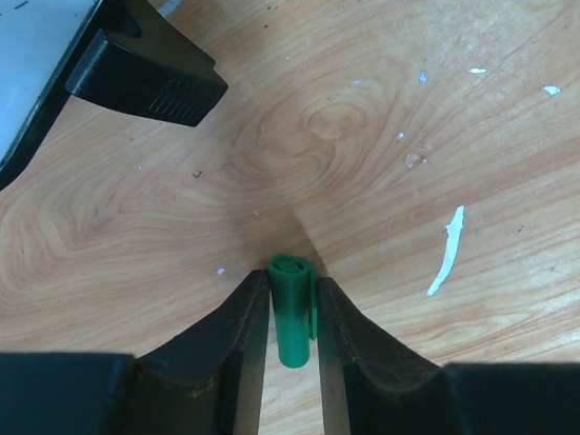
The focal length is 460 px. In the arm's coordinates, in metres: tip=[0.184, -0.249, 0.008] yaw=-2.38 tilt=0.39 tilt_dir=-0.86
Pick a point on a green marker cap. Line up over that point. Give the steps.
Green marker cap: at (293, 272)
Where the gripper would land: (291, 283)
Error right in the picture ≈ 0.000 m
Error up in the picture ≈ 0.009 m
Picture right, in the arm's axes = (cos(yaw), sin(yaw)) = (cos(-2.38), sin(-2.38)) = (-0.724, -0.690)
Picture up, in the arm's axes = (-sin(yaw), cos(yaw)) = (0.690, -0.724)
Move = error right × picture right + error up × picture up = 0.000 × (-0.724, -0.690) + 0.009 × (0.690, -0.724) = (0.006, -0.007) m
Goal = tip + move = (0.184, -0.249) + (0.006, -0.007) = (0.190, -0.256) m
Length of the move = √(0.006² + (-0.007)²) = 0.009 m
Already lined up (within 0.02 m)? 0.009 < 0.02, so yes
